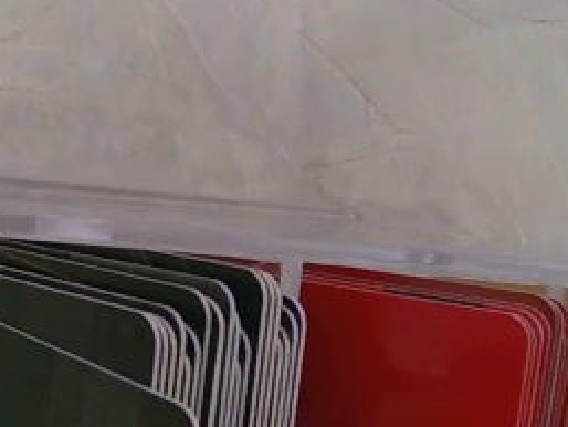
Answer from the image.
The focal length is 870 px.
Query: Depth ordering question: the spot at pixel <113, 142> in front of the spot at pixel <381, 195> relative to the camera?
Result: yes
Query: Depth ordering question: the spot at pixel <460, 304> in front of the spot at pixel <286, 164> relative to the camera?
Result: yes
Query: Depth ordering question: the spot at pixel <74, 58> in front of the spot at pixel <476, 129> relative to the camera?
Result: yes
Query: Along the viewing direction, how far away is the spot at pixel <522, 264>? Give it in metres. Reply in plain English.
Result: The image puts the spot at pixel <522, 264> at a depth of 0.184 meters.
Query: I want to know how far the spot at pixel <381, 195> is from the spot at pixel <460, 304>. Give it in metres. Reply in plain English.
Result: The distance separating the spot at pixel <381, 195> and the spot at pixel <460, 304> is roughly 0.064 meters.
